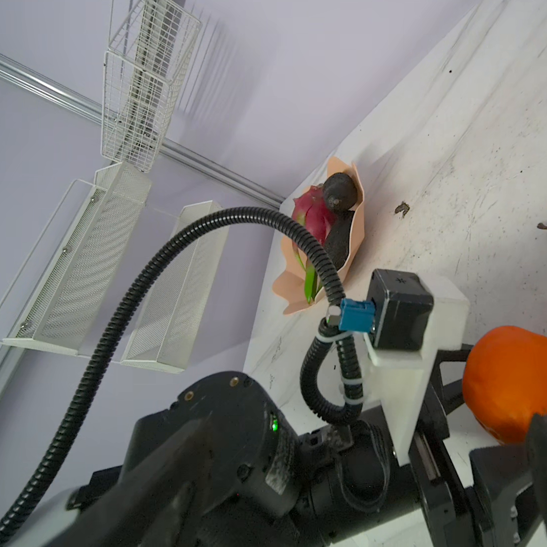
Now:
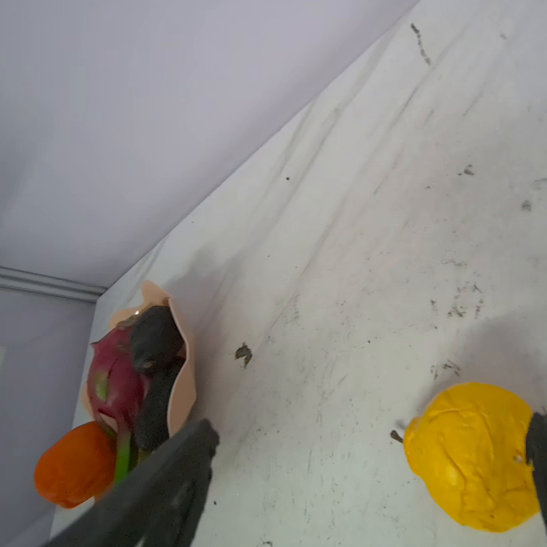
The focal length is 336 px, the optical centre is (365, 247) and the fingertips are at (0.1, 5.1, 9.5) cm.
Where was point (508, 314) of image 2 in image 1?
out of view
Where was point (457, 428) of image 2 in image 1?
out of view
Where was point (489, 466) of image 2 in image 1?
out of view
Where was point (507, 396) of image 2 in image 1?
out of view
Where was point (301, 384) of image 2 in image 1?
[453, 217]
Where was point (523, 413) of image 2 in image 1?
out of view
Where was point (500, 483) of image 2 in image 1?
out of view
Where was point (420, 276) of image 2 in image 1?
out of view
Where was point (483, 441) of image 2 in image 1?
out of view
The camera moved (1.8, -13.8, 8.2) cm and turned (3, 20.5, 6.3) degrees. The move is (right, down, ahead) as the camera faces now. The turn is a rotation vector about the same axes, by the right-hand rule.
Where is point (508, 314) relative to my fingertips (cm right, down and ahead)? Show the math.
Same point in image 1: out of view, so can't triangulate
Depth ≈ 23.0 cm
Right of the camera ≈ 9.8 cm
Down from the camera ≈ 4.3 cm
From the fingertips = (right, down, depth) - fingertips = (9.8, 4.3, 23.0) - (0.1, 5.1, 9.5) = (9.7, -0.8, 13.5) cm
Would the fingertips close on that exact spot? no
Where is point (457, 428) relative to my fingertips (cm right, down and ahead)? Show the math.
Same point in image 1: out of view, so can't triangulate
Depth ≈ 16.9 cm
Right of the camera ≈ 4.6 cm
Down from the camera ≈ 8.5 cm
From the fingertips = (right, down, depth) - fingertips = (4.6, 8.5, 16.9) - (0.1, 5.1, 9.5) = (4.5, 3.4, 7.4) cm
Would the fingertips close on that exact spot? no
